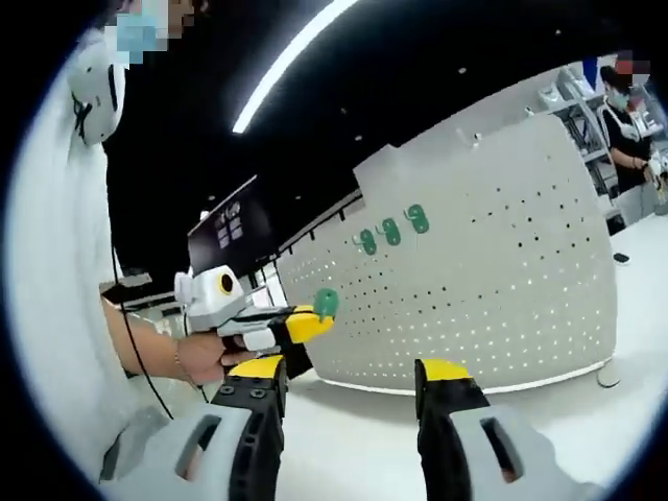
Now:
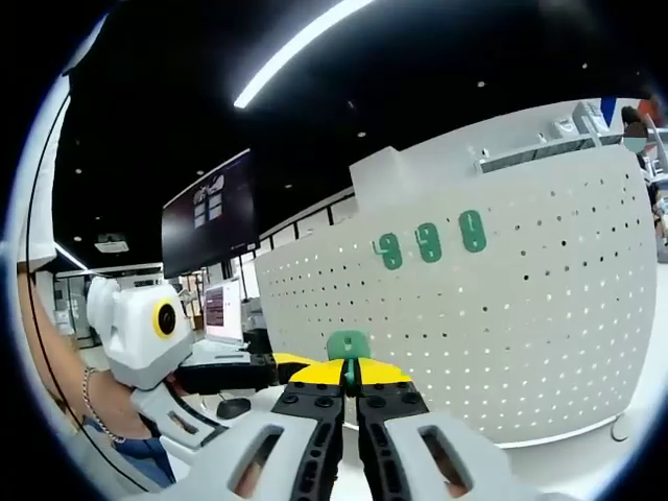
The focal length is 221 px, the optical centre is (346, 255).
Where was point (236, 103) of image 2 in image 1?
[235, 129]
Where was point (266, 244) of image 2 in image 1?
[286, 254]
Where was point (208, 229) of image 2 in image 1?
[232, 247]
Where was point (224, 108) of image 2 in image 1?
[227, 137]
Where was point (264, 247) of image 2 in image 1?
[283, 256]
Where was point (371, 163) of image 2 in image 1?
[372, 163]
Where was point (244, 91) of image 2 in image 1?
[240, 117]
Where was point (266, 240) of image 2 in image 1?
[286, 250]
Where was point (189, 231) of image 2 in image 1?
[215, 251]
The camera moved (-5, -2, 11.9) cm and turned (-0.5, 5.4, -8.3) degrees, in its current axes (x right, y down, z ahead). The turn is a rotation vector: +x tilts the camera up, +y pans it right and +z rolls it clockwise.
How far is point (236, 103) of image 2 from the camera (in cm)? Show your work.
Match in image 1: (235, 129)
Lens distortion: too large to triangulate
Depth by eye ≈ 137.5 cm
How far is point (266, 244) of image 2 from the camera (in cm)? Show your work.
Match in image 1: (286, 254)
Lens distortion: small
Corrected for the turn = (286, 254) rotated by (0.5, -5.4, 8.3) degrees = (264, 242)
Parallax in x = 264 - 266 = -2 px, too small to triangulate
Depth by eye ≈ 521.7 cm
